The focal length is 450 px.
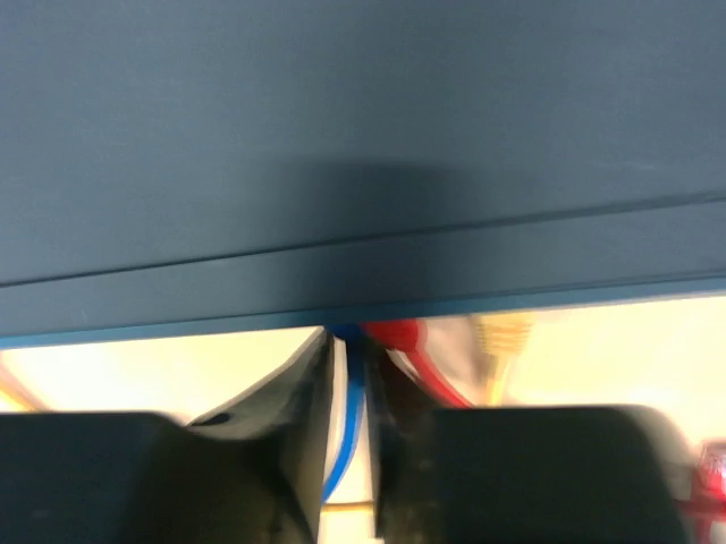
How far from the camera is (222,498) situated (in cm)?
4.7

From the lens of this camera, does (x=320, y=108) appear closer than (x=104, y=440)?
No

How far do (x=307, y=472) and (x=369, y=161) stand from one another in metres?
0.058

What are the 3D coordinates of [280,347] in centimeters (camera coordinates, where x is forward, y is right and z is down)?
(16.3, -3.1, 2.6)

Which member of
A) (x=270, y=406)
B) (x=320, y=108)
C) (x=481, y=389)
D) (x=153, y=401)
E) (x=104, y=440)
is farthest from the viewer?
(x=153, y=401)

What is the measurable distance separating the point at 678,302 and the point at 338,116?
11.9 centimetres

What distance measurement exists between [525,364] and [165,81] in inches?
5.34

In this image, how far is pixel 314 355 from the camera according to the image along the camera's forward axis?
4.36 inches

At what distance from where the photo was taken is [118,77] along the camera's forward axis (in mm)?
60

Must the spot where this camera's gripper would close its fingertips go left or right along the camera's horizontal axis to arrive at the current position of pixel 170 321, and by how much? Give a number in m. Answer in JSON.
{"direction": "left", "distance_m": 0.038}

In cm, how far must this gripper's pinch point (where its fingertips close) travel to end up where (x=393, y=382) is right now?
5.8

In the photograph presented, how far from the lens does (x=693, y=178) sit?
0.061m

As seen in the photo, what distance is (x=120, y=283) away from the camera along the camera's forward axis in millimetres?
90

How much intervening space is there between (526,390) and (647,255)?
3.98 inches

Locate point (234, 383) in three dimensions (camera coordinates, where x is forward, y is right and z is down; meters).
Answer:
(0.181, -0.053, 0.044)

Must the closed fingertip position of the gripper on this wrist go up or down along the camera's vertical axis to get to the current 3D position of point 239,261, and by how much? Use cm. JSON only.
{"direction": "up", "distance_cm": 2.2}

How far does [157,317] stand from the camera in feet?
0.320

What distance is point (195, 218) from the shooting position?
0.075m

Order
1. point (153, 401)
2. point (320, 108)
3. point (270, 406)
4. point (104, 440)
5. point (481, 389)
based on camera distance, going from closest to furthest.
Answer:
point (104, 440)
point (320, 108)
point (270, 406)
point (481, 389)
point (153, 401)

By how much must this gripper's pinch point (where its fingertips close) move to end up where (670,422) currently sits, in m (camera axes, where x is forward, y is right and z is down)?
(0.013, 0.117, 0.035)

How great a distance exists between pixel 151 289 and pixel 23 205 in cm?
2.6

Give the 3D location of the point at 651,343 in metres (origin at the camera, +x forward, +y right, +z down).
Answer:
(0.139, 0.090, 0.022)

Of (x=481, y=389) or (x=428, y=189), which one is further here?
(x=481, y=389)

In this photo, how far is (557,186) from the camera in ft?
0.211

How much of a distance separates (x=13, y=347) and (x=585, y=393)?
0.175m

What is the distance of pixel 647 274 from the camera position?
2.90 inches

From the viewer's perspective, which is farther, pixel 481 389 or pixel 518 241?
pixel 481 389
